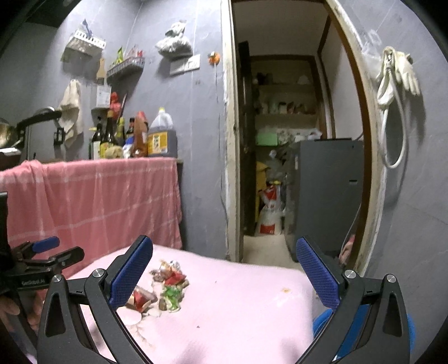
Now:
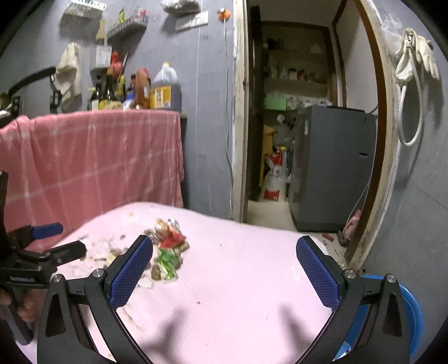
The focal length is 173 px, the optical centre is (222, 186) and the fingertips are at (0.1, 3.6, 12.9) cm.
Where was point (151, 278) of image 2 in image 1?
[159, 309]
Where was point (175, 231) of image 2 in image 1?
[177, 271]
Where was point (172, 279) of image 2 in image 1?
[176, 309]
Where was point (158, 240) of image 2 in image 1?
[162, 278]
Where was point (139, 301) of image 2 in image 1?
[150, 326]
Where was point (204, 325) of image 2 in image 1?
[203, 343]
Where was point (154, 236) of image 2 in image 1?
[159, 275]
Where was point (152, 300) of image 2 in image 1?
[160, 325]
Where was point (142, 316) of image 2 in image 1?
[153, 337]
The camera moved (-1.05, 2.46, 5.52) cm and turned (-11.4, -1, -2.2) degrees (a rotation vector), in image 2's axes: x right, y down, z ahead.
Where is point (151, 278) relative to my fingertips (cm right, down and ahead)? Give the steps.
Match in image 1: (159, 309)
Lens distortion: too large to triangulate
Depth ≈ 18.9 cm
Right of the camera ≈ -9.2 cm
Down from the camera ≈ 12.0 cm
From the fingertips = (right, down, depth) - fingertips = (-9.2, 12.0, 18.9) - (0.1, 3.6, 12.9) = (-9.3, 8.4, 6.0) cm
Between the fingers? no
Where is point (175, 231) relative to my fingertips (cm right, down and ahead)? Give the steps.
Match in image 1: (177, 271)
Lens distortion: too large to triangulate
Depth ≈ 26.1 cm
Right of the camera ≈ -7.4 cm
Down from the camera ≈ 7.1 cm
From the fingertips = (right, down, depth) - fingertips = (-7.4, 7.1, 26.1) - (0.1, 3.6, 12.9) = (-7.5, 3.5, 13.2) cm
Between the fingers? no
